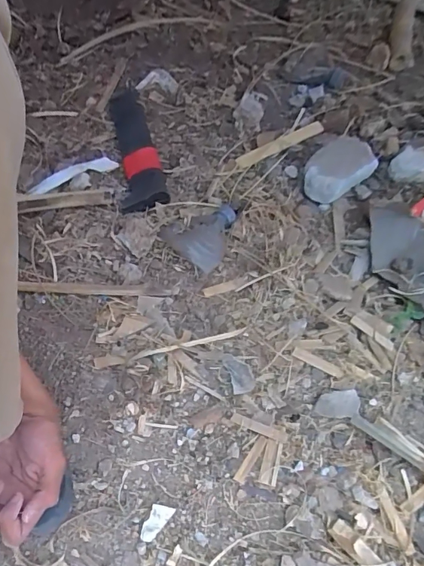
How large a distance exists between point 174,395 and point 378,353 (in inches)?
11.29

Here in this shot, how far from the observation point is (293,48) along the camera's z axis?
3.329 feet

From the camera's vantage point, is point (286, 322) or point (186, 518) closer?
point (186, 518)

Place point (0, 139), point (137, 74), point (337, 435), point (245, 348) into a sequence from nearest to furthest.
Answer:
point (0, 139)
point (337, 435)
point (245, 348)
point (137, 74)

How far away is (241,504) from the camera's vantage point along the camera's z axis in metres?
0.476

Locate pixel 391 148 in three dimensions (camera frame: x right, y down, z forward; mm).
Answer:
(302, -217, 857)

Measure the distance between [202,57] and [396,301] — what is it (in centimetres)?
62.6

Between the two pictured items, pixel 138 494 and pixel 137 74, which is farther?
pixel 137 74

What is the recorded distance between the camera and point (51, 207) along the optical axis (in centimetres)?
69.2

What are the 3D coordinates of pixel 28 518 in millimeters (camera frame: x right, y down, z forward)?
(-176, 227, 351)

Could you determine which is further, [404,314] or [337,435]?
[404,314]

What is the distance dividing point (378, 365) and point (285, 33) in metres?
0.780

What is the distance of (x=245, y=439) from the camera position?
520 mm

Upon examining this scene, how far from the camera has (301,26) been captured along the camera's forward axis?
1073mm

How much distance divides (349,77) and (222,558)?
36.03 inches

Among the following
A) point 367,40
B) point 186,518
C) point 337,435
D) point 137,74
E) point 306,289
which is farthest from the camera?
point 367,40

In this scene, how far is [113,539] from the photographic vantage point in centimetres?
43.1

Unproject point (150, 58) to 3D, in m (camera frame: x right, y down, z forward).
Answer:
(-0.136, -0.436, 0.954)

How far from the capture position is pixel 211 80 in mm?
936

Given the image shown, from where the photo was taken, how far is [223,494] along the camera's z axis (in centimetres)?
48.1

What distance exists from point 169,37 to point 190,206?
0.469 m

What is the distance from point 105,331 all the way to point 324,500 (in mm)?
355

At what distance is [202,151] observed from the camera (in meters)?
0.835
